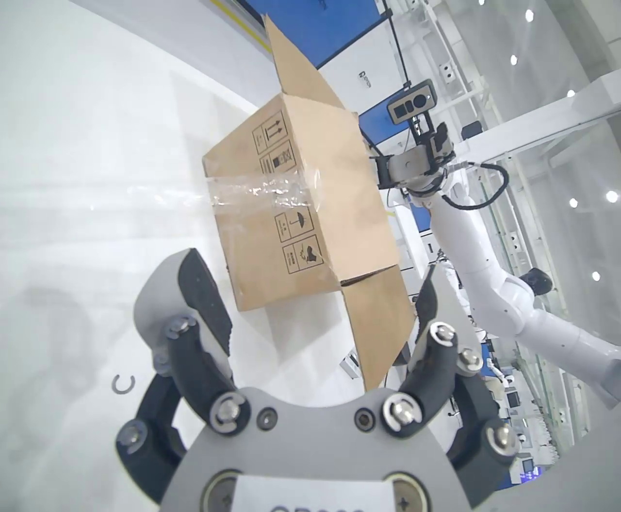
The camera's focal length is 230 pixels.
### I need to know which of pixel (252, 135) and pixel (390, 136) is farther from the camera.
Pixel (390, 136).

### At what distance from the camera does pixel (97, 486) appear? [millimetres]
158 mm.

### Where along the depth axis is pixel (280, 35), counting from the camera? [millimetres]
290 mm.

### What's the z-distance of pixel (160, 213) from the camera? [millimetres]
269 mm.

